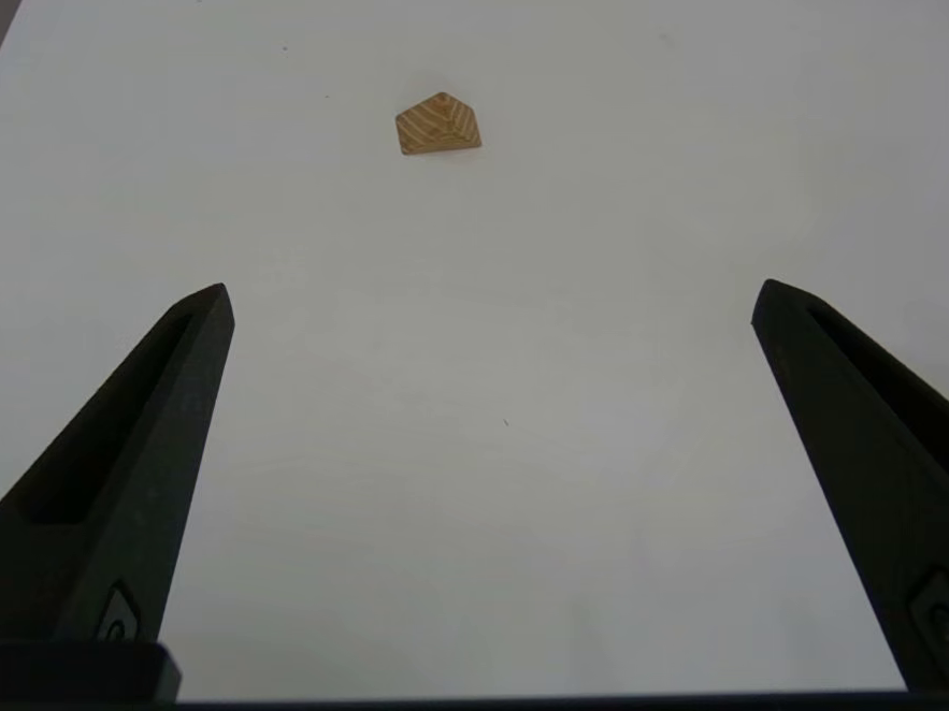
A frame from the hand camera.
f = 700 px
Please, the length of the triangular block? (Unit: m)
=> 0.047 m
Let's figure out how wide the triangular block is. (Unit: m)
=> 0.032 m
